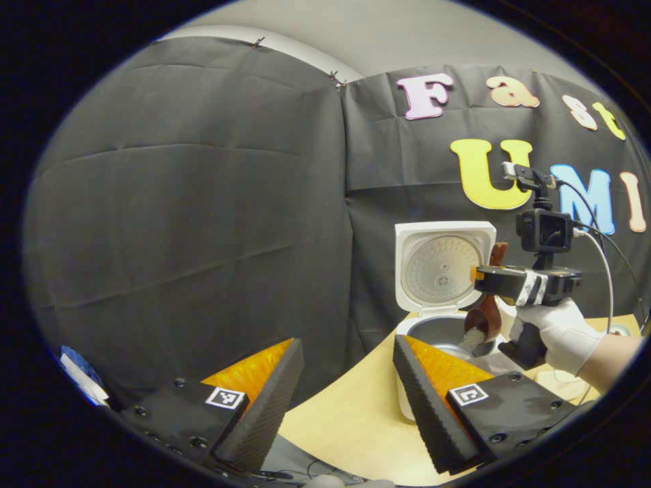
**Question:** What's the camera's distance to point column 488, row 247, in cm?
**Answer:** Around 41.0 centimeters.

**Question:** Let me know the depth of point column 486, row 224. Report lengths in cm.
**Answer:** Somewhere near 40.5 centimeters.

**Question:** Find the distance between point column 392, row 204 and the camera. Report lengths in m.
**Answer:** It's roughly 0.928 meters from the lens.

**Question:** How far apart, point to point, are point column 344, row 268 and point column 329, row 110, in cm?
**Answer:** The distance is about 94.6 centimeters.

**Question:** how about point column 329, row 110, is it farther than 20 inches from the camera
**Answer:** Yes.

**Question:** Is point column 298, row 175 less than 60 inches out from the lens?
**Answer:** Yes.

